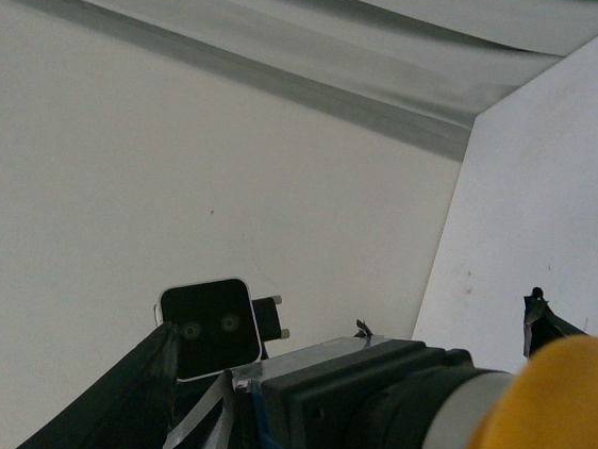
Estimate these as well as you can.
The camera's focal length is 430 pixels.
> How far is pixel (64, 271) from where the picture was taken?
That's 77.2 cm.
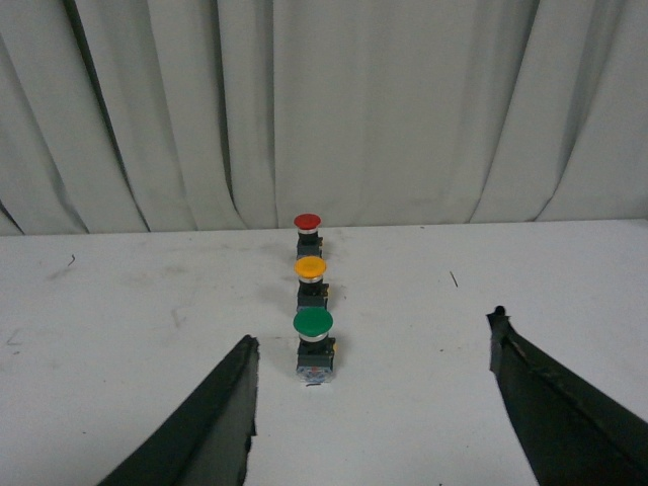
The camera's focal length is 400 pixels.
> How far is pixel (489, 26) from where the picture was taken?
That's 52.3 cm.
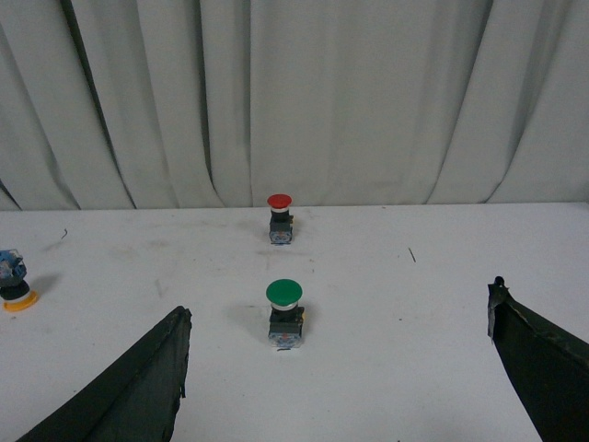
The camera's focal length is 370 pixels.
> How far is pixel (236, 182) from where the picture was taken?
That's 66.2 cm.
